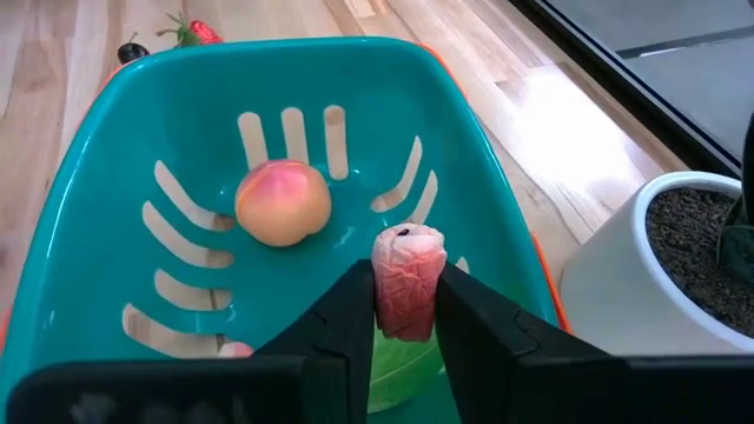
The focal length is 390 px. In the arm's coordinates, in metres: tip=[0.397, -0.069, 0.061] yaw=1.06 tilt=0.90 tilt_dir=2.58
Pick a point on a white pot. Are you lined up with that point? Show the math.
White pot: at (672, 252)
Spot straight below the gripper: (404, 277)
Error right in the picture ≈ 0.124 m
Error up in the picture ≈ 0.030 m
Picture right, in the arm's axes = (cos(yaw), sin(yaw)) = (cos(1.06), sin(1.06)) = (0.489, 0.872)
Picture up, in the arm's axes = (-sin(yaw), cos(yaw)) = (-0.872, 0.489)
Move = error right × picture right + error up × picture up = 0.124 × (0.489, 0.872) + 0.030 × (-0.872, 0.489) = (0.034, 0.123) m
New position = tip + move = (0.397, -0.069) + (0.034, 0.123) = (0.431, 0.054) m
Length of the move = √(0.034² + 0.123²) = 0.128 m
Lined up (within 0.02 m)? 0.128 ≥ 0.02, so no
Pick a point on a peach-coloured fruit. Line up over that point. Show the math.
Peach-coloured fruit: at (280, 204)
Spot straight below the gripper: (404, 277)
Error right in the picture ≈ -0.052 m
Error up in the picture ≈ 0.066 m
Picture right, in the arm's axes = (cos(yaw), sin(yaw)) = (cos(1.06), sin(1.06)) = (0.489, 0.872)
Picture up, in the arm's axes = (-sin(yaw), cos(yaw)) = (-0.872, 0.489)
Move = error right × picture right + error up × picture up = -0.052 × (0.489, 0.872) + 0.066 × (-0.872, 0.489) = (-0.083, -0.013) m
New position = tip + move = (0.397, -0.069) + (-0.083, -0.013) = (0.314, -0.082) m
Length of the move = √((-0.083)² + (-0.013)²) = 0.084 m
Lined up before moving (within 0.02 m)? 0.084 ≥ 0.02, so no
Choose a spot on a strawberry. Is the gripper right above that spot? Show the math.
Strawberry: at (203, 30)
Spot straight below the gripper: (404, 277)
Error right in the picture ≈ -0.143 m
Error up in the picture ≈ 0.253 m
Picture right, in the arm's axes = (cos(yaw), sin(yaw)) = (cos(1.06), sin(1.06)) = (0.489, 0.872)
Picture up, in the arm's axes = (-sin(yaw), cos(yaw)) = (-0.872, 0.489)
Move = error right × picture right + error up × picture up = -0.143 × (0.489, 0.872) + 0.253 × (-0.872, 0.489) = (-0.291, -0.001) m
New position = tip + move = (0.397, -0.069) + (-0.291, -0.001) = (0.106, -0.070) m
Length of the move = √((-0.291)² + (-0.001)²) = 0.291 m
Lined up (within 0.02 m)? 0.291 ≥ 0.02, so no
